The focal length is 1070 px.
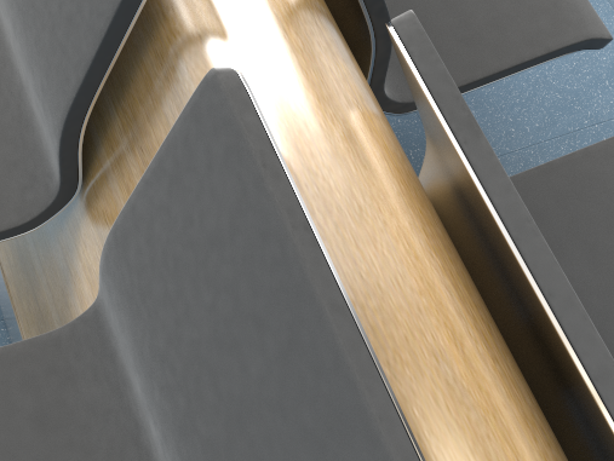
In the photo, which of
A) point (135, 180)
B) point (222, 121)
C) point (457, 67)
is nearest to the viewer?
point (222, 121)

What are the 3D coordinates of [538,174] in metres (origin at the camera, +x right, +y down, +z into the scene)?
(0.33, -0.08, 1.57)

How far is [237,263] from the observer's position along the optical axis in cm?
99

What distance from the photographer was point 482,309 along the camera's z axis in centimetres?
107

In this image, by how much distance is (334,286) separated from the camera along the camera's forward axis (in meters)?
0.91

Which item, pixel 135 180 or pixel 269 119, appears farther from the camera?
pixel 135 180

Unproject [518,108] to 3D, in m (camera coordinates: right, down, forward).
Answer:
(0.40, -0.23, 2.10)

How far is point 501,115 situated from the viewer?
6.84 feet

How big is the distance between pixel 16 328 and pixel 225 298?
2.74 feet

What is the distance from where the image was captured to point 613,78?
215cm

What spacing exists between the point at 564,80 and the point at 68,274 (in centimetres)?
110

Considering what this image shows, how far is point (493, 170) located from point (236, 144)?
230 millimetres

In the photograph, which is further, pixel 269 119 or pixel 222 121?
pixel 269 119

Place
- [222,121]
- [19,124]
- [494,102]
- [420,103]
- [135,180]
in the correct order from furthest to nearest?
[494,102] → [19,124] → [135,180] → [420,103] → [222,121]

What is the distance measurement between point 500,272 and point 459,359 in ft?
0.88

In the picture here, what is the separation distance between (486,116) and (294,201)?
1.21 meters

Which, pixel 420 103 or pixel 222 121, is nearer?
pixel 222 121

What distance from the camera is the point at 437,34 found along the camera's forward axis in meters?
1.67

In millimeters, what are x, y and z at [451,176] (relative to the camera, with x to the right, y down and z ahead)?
(165, -63, 1262)

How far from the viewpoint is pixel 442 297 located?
3.40 ft

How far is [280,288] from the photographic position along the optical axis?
938 mm

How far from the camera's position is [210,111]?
1.00 meters

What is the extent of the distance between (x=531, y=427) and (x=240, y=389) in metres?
0.27
